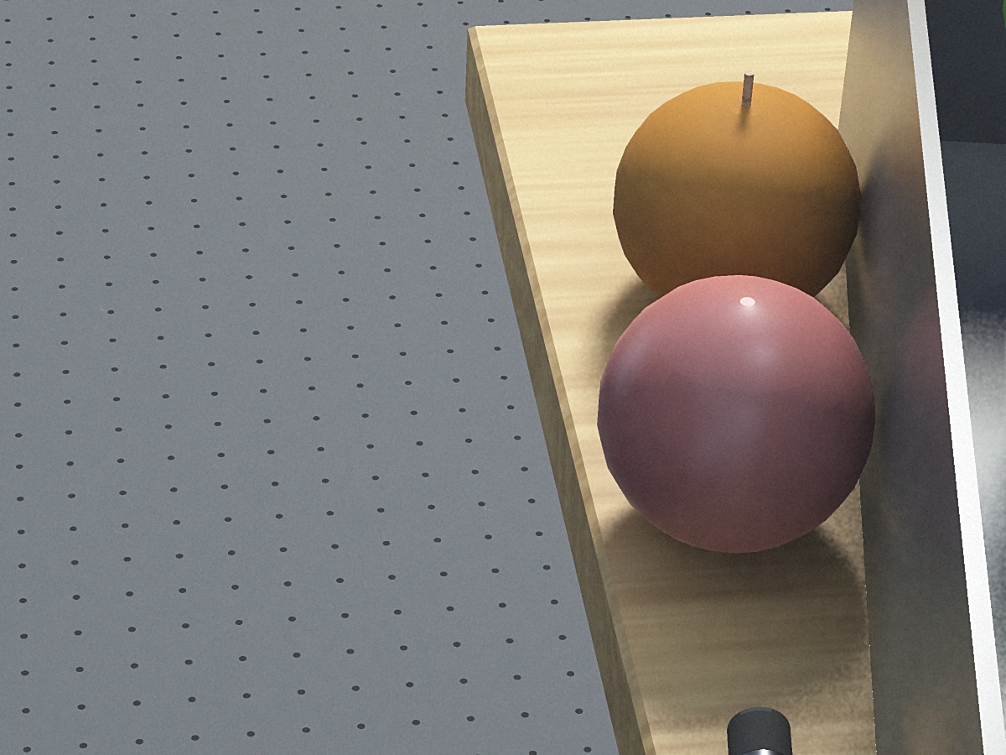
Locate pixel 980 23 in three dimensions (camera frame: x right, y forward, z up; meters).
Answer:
(0.135, 0.887, 0.100)

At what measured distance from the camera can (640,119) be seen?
0.92m

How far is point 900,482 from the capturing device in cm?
69.7

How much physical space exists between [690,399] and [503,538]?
111.3cm

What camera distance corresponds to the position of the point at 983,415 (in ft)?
2.65

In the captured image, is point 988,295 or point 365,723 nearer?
point 988,295

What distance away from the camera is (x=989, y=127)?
90.7 centimetres

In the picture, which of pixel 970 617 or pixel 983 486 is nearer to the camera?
pixel 970 617

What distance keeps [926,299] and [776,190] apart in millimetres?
139

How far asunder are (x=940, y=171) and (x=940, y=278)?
1.59 inches

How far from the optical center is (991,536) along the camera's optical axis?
30.37 inches

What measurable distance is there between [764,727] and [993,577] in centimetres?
9.0

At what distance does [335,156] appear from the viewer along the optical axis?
2144mm

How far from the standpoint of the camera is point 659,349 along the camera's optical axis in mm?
734

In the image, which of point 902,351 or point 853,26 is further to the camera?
point 853,26

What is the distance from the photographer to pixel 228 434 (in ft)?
6.24

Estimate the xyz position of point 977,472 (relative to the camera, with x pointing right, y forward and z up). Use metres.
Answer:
(0.119, 0.791, -0.024)
